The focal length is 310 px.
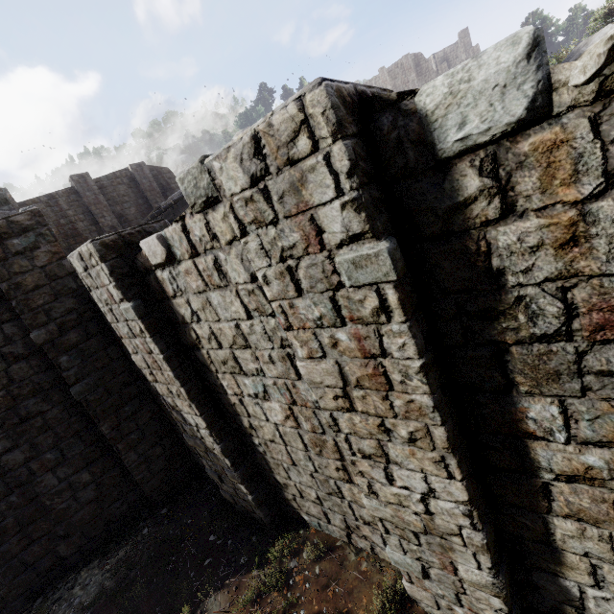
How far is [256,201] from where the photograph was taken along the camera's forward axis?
2490 millimetres

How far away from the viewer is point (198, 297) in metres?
4.39

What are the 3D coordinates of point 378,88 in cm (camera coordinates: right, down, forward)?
(57, -173, 244)

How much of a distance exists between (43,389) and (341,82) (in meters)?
8.44

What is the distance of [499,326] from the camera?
2.32 meters

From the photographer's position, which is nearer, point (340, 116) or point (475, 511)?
point (340, 116)

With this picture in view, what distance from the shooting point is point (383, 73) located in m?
55.2

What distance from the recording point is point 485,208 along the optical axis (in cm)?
201

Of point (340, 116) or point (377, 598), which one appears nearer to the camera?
point (340, 116)

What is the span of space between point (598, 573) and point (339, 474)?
2826 millimetres

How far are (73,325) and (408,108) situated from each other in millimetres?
7829

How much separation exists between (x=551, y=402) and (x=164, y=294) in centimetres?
493

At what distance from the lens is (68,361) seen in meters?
6.84

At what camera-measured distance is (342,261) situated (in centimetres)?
229

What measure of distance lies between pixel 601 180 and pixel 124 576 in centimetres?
969

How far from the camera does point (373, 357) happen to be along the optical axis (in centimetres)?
260

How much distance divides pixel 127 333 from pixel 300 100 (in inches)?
199

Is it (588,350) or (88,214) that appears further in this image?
(88,214)

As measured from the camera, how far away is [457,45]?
5816 centimetres

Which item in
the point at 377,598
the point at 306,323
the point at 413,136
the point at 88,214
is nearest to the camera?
the point at 413,136

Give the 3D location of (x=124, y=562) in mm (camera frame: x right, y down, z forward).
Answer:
(-4100, 5735, 6887)

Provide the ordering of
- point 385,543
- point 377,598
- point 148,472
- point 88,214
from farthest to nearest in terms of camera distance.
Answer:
point 88,214, point 148,472, point 385,543, point 377,598

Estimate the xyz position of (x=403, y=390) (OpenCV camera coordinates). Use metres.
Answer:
(0.82, 0.71, 2.60)
